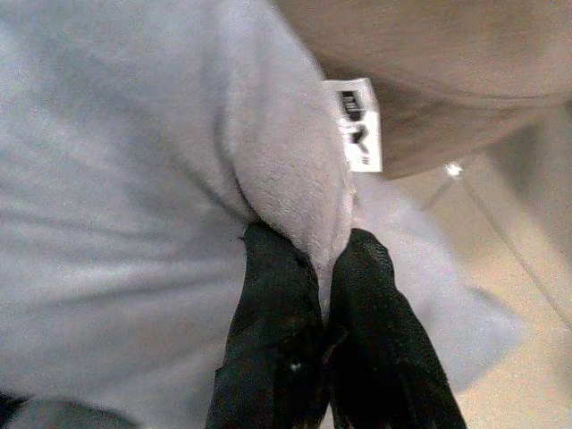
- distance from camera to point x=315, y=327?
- 63 millimeters.
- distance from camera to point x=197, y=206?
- 97 millimeters.
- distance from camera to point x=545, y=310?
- 740 millimeters.
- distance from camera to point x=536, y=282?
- 764 millimeters.
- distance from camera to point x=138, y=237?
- 99 millimeters.
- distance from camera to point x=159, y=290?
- 102 millimeters.
